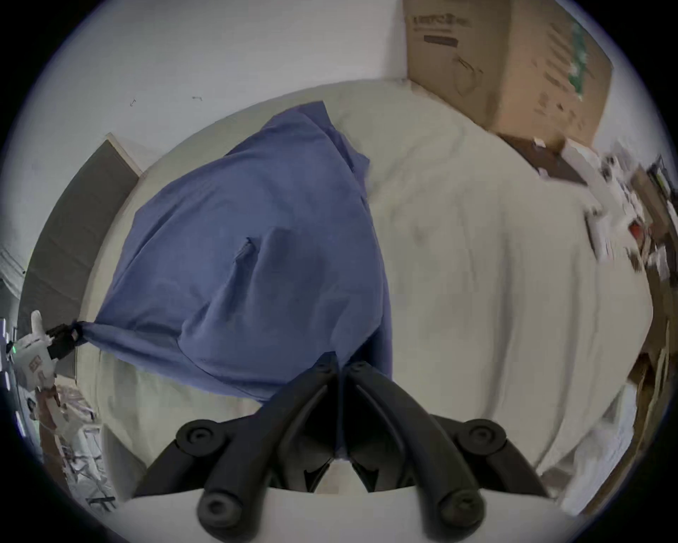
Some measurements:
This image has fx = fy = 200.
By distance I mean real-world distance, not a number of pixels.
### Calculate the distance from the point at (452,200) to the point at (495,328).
Around 0.160 m

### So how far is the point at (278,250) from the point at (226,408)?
Around 0.181 m

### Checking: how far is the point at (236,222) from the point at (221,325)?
Around 0.148 m

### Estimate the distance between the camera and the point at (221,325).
Around 0.189 m

